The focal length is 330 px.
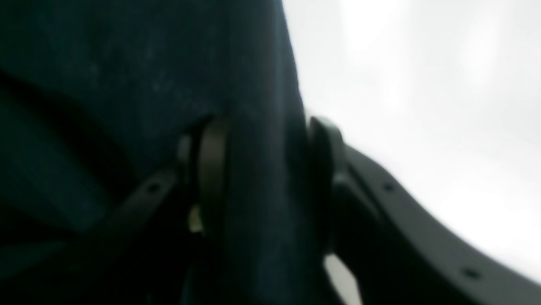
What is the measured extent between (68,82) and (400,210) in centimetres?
12.4

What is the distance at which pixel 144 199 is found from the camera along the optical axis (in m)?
0.077

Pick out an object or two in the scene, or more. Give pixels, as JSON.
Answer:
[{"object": "T-shirt", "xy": [129, 48]}]

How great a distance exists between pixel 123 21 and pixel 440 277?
123 mm

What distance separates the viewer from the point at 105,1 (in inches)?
4.63

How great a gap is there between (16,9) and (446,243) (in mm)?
160

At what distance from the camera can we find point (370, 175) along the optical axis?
0.081 meters

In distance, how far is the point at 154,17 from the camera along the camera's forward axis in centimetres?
11.5

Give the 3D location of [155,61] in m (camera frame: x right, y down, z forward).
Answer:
(-0.041, -0.032, 0.116)

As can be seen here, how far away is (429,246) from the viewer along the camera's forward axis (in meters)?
0.060

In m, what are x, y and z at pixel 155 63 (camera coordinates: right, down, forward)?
(-0.041, -0.031, 0.116)

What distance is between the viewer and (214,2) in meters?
0.111

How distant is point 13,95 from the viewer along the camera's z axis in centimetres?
12.7

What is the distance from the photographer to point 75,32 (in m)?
0.121
